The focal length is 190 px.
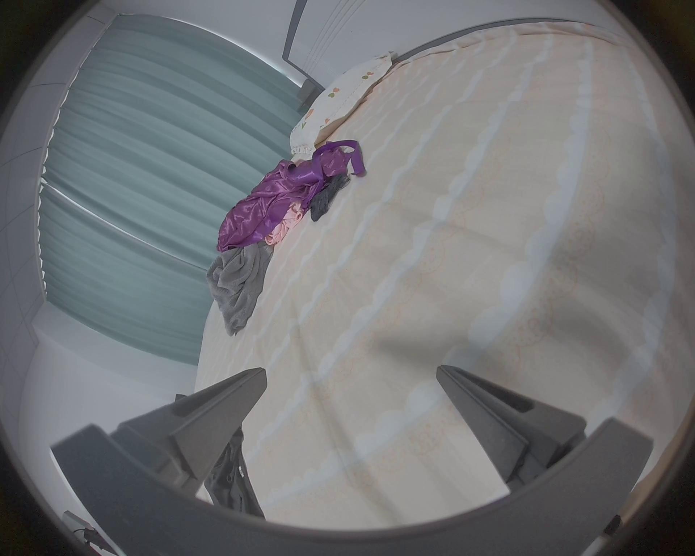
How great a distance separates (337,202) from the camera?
10.61 inches

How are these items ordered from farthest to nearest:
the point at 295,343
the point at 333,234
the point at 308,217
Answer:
the point at 308,217 → the point at 333,234 → the point at 295,343

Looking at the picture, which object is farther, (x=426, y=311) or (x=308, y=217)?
(x=308, y=217)

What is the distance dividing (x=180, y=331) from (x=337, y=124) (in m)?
2.536

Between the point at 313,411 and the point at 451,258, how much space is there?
0.172m

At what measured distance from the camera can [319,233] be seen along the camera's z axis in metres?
0.273

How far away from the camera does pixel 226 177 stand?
3.847 ft

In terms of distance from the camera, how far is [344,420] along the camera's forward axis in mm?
123

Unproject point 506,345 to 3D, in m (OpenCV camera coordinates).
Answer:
(0.081, 0.034, 0.074)

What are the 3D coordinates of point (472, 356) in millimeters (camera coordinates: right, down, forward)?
(67, 42, 84)

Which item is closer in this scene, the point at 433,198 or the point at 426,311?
the point at 426,311

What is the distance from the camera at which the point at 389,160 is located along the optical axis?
209 mm

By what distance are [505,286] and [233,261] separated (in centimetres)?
44.5

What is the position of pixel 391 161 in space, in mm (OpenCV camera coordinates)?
(54, -143, 206)

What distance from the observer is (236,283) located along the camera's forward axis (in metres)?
0.357

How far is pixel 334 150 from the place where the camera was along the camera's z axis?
0.330 m

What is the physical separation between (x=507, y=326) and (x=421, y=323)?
0.051 m

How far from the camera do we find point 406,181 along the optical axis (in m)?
0.174

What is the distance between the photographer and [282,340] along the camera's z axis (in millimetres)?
235

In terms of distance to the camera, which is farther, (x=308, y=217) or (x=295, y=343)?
(x=308, y=217)

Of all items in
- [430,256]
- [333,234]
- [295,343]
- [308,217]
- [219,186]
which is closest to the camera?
[430,256]

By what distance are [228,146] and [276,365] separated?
1574 mm
